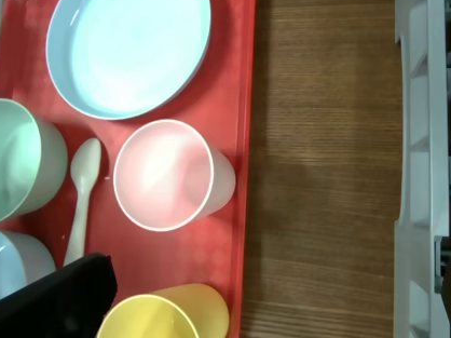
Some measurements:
**Question:** Reading the picture downward from its upper edge, which comes last, the pink cup near column 174, row 175 or the yellow cup near column 140, row 315?
**Answer:** the yellow cup

**Question:** If the photo were a map with north at the top, would the pink cup near column 174, row 175 be north of the yellow cup near column 140, row 315?
**Answer:** yes

